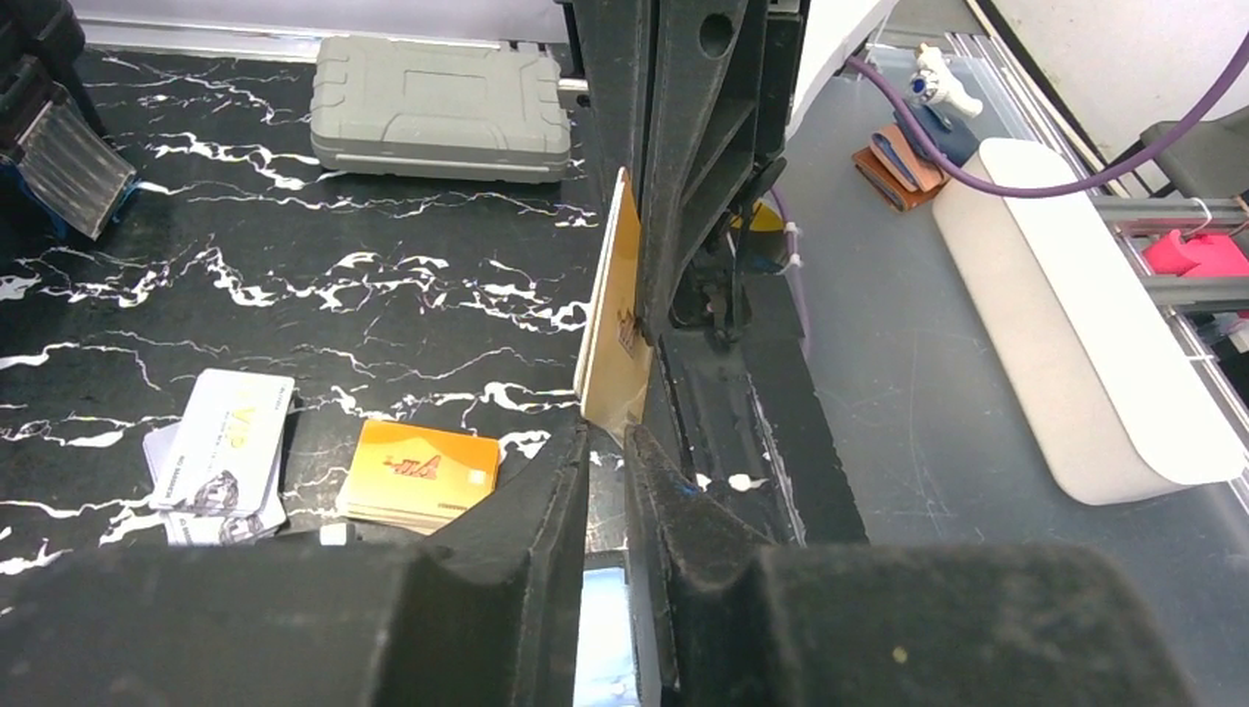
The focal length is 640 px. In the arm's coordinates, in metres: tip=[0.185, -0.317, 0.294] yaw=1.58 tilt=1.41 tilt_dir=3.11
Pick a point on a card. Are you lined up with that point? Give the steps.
Card: pixel (218, 464)
Spot straight below the gripper: (501, 616)
Offset right in the image ≈ -0.172 m
Offset up in the image ≈ 0.074 m
Image right, in the arm's axes = (cos(yaw), sin(yaw)) = (cos(1.58), sin(1.58)) = (-0.009, 1.000)
Image up, in the arm's axes = (-sin(yaw), cos(yaw)) = (-1.000, -0.009)
Move = offset right × image right + offset up × image up = -0.172 × (-0.009, 1.000) + 0.074 × (-1.000, -0.009) = (-0.072, -0.173) m
Target = tip + move = (0.185, -0.317) + (-0.072, -0.173) = (0.113, -0.490) m
Distance to move = √((-0.072)² + (-0.173)²) = 0.187 m
Lined up (within 0.02 m)? 0.187 ≥ 0.02, so no
